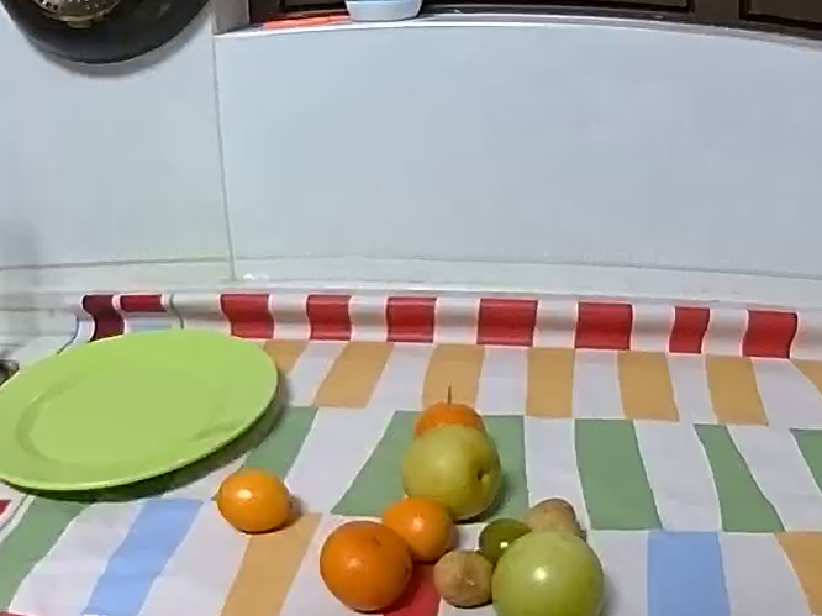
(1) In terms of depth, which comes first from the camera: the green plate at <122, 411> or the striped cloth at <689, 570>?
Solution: I'd say the striped cloth.
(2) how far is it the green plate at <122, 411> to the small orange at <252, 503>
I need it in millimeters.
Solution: Roughly 175 millimeters in a straight line.
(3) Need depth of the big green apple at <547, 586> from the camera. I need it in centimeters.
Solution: Depth: 30.0 centimeters.
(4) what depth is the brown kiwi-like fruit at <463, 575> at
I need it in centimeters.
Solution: I'd say 32.6 centimeters.
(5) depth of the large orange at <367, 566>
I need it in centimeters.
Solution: Its depth is about 32.1 centimeters.
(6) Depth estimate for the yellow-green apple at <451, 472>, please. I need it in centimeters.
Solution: Approximately 37.1 centimeters.
